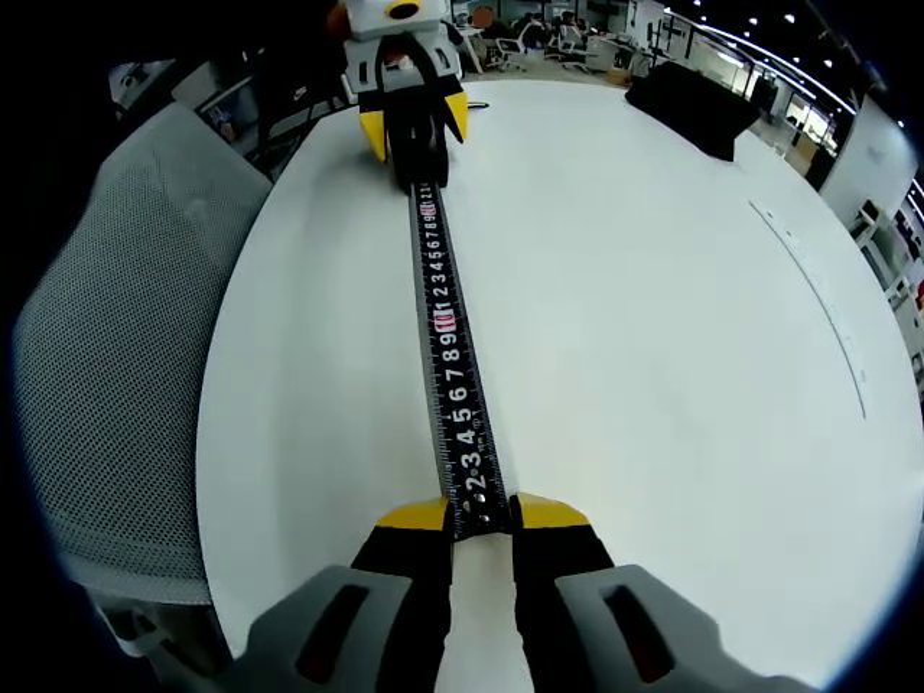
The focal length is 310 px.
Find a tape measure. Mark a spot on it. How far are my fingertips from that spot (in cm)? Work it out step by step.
Where the fingertips would meet: at (483, 494), depth ≈ 12.5 cm
Tape measure: at (464, 441), depth ≈ 13.0 cm
Ahead = object depth − fingertip depth = 13.0 − 12.5 = 0.5 cm
Right of the fingertips ≈ -0.8 cm
Down from the fingertips ≈ -2.4 cm
Straight-line distance = √(ahead² + right² + down²) = √(0.5² + (-0.8)² + (-2.4)²) = 2.6 cm
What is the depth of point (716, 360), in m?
0.15
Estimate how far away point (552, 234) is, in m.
0.20
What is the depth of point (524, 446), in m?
0.14
